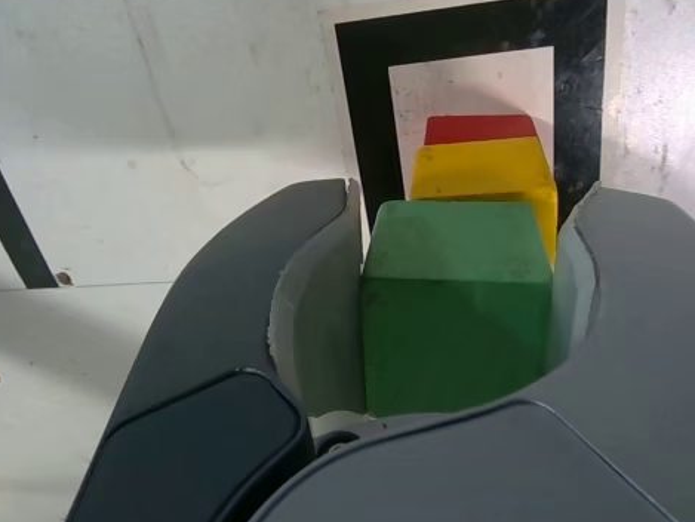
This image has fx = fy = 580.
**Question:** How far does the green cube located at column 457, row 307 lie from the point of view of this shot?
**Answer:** 0.112m.

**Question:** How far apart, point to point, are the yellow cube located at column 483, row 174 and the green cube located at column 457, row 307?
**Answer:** 0.068m.

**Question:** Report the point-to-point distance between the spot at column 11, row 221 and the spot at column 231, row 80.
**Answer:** 0.144m.

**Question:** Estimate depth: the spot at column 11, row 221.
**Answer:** 0.290m.

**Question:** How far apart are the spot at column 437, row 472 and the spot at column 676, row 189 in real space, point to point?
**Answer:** 0.217m.

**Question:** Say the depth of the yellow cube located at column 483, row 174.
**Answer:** 0.167m.

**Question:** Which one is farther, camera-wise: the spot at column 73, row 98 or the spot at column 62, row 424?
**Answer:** The spot at column 62, row 424.

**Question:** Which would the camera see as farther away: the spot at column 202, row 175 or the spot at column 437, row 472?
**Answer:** The spot at column 202, row 175.

